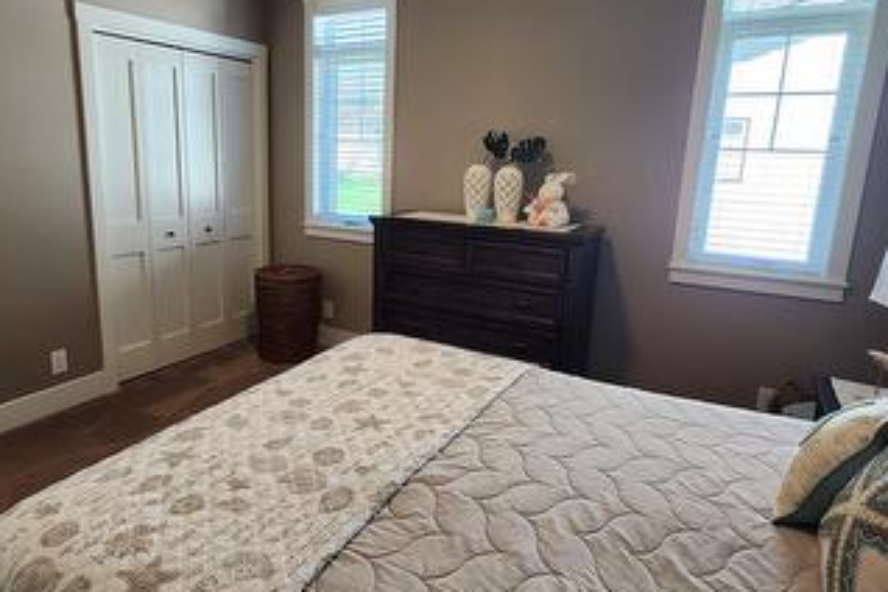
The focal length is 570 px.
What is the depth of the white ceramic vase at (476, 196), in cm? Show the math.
Edge pixels: (478, 163), (478, 221)
Actual size: about 32.0 cm
Size in pixels = 221 - 163 = 58 px
Depth = focal length * actual size / size in pixels = 570 * 32.0 / 58 = 314.5 cm
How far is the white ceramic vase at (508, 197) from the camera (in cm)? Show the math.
Edge pixels: (508, 163), (508, 224)
Actual size: about 32.7 cm
Size in pixels = 224 - 163 = 61 px
Depth = focal length * actual size / size in pixels = 570 * 32.7 / 61 = 305.6 cm
